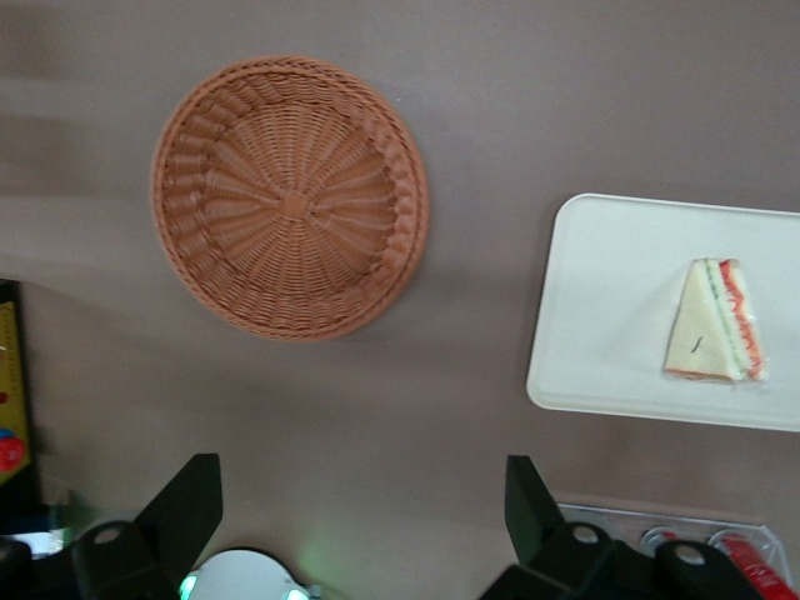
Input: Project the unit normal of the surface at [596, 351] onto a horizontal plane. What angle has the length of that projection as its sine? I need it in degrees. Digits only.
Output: 0
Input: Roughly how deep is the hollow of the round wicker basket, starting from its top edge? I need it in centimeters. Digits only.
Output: 4.5
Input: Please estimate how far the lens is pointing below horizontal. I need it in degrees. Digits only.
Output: 74
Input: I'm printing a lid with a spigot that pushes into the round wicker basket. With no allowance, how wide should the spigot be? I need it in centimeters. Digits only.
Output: 27.5
